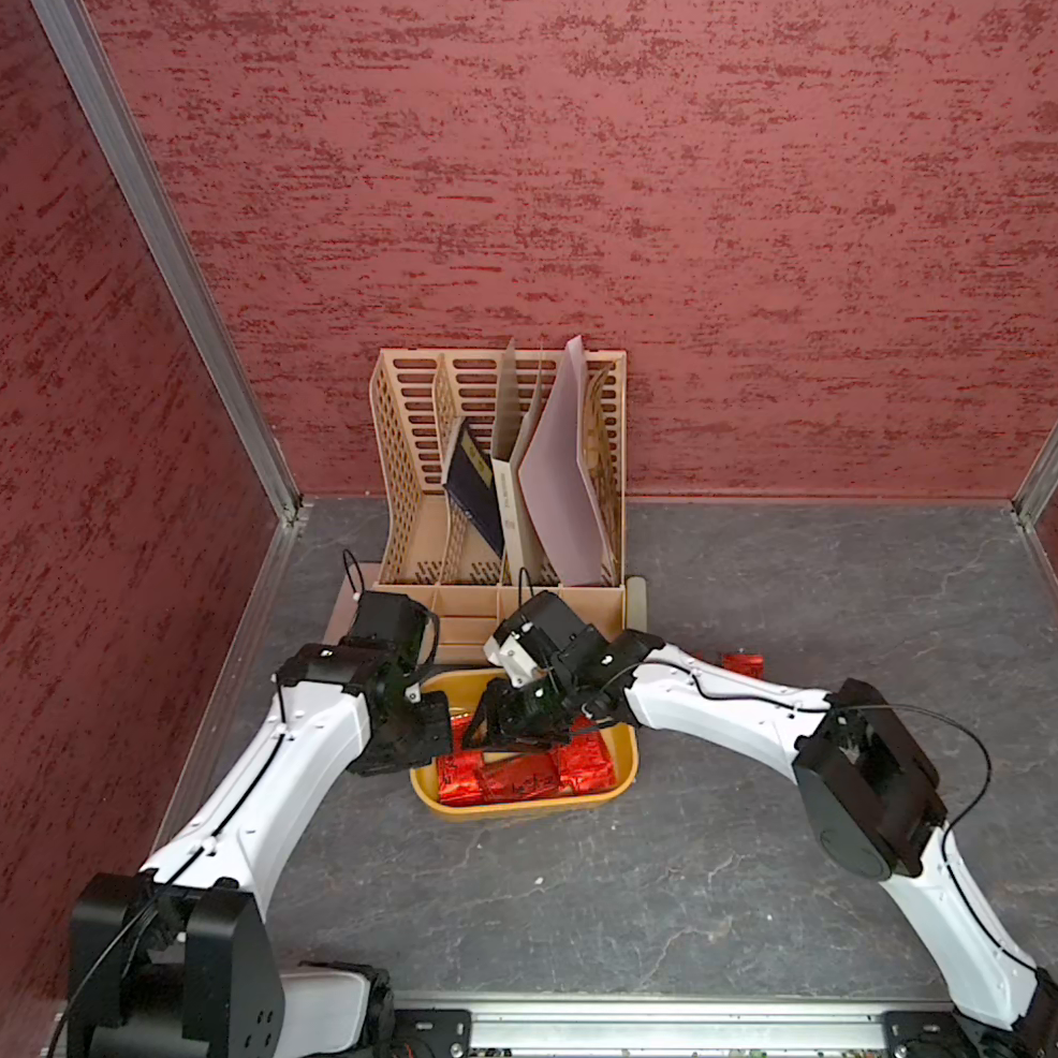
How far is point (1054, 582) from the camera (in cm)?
120.2
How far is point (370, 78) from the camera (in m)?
0.80
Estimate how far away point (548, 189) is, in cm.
88.4
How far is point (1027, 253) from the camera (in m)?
0.95
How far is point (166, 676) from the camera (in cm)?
96.0
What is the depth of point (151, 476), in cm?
92.8
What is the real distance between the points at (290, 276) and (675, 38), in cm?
53.9
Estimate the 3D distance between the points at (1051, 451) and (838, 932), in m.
0.78
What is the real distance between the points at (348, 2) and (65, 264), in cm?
38.1
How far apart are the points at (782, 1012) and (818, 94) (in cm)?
94.8
